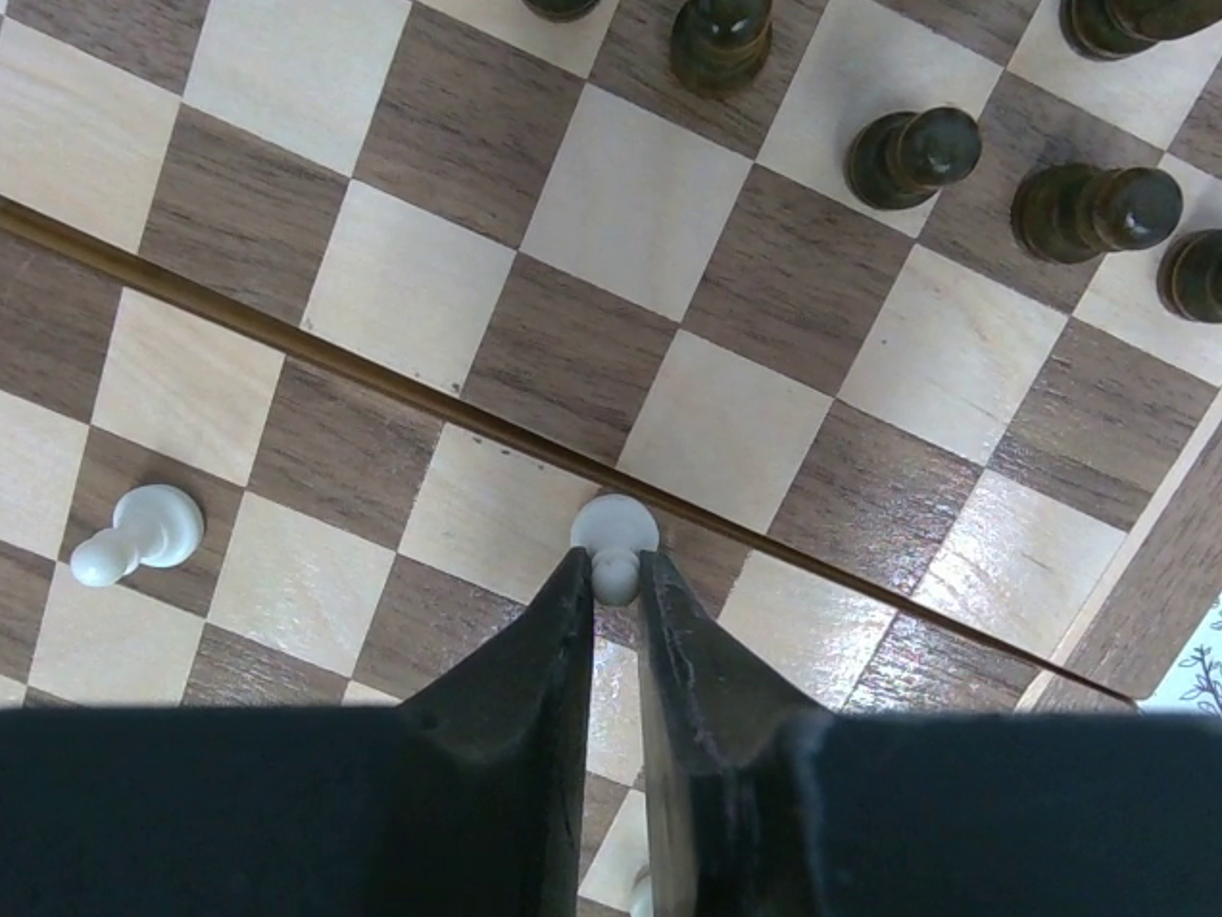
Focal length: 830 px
estimated depth of the white pawn at pixel column 154, row 537:
6 inches
distance from camera to the square wooden chessboard at pixel column 437, row 172:
6 inches
